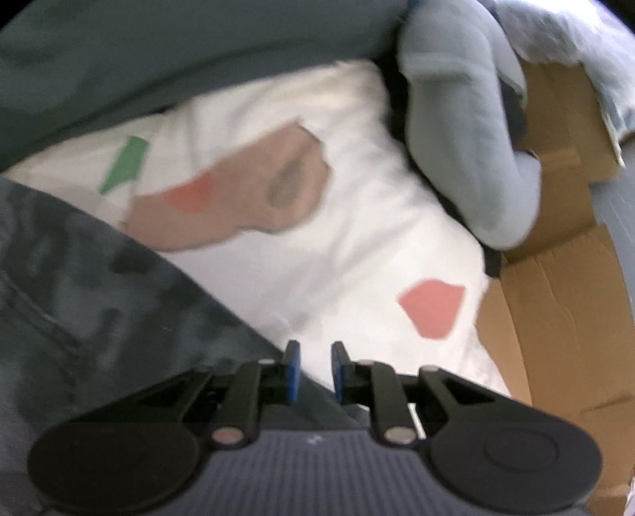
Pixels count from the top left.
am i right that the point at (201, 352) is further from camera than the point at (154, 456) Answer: yes
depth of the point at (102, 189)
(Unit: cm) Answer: 15.4
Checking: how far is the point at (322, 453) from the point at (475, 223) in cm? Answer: 23.7
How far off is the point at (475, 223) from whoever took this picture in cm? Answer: 23.0
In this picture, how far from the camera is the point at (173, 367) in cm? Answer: 13.0
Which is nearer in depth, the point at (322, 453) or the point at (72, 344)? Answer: point at (322, 453)
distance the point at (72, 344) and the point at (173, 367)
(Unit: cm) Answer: 5.6
